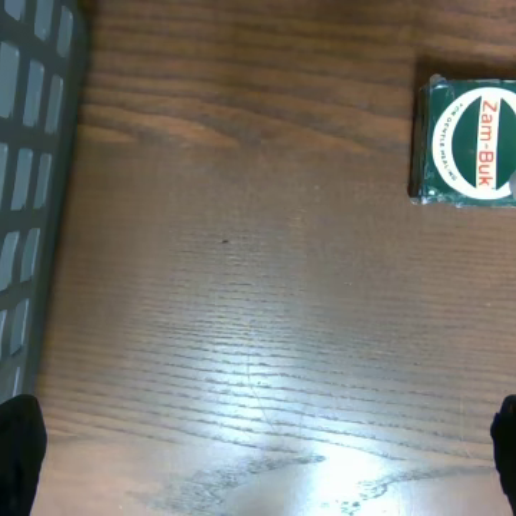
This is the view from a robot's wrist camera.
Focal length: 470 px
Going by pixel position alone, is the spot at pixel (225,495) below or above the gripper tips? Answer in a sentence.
In the picture, the spot at pixel (225,495) is below the gripper tips.
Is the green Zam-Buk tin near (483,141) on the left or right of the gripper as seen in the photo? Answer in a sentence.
In this image, the green Zam-Buk tin near (483,141) sits on the gripper's right.
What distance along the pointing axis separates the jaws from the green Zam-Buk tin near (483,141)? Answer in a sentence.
The green Zam-Buk tin near (483,141) lies ahead of the gripper tips, along the gripper axis, by 165 mm.
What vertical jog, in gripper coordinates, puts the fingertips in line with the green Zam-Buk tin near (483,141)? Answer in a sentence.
The up/down offset of the green Zam-Buk tin near (483,141) from the tool axis, in the gripper's frame, is 23 mm up.
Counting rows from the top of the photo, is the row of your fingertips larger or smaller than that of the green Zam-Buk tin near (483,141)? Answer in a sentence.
The row number is larger for the fingertips.
